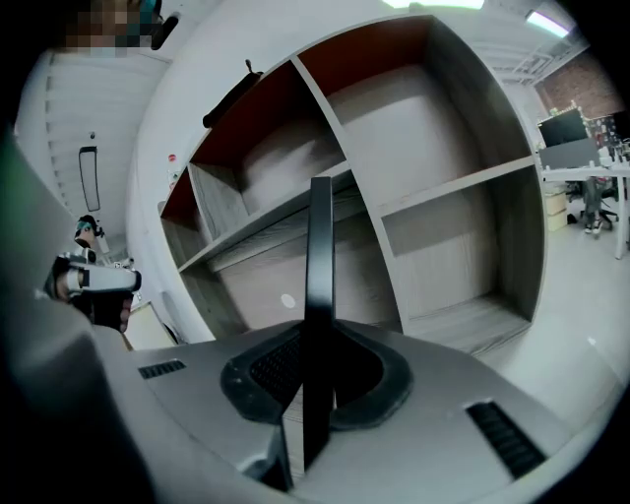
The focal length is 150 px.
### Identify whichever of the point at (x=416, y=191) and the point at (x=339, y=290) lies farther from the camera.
the point at (x=339, y=290)

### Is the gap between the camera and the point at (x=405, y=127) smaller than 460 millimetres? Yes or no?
yes

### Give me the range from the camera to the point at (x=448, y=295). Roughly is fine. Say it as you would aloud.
two hundred seventy-four millimetres

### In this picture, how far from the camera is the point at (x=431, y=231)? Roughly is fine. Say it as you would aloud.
two hundred fifty-eight millimetres

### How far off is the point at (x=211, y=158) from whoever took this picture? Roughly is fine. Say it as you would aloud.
two hundred ninety-one millimetres

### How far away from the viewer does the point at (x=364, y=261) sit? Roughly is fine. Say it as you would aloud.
three hundred twenty-three millimetres

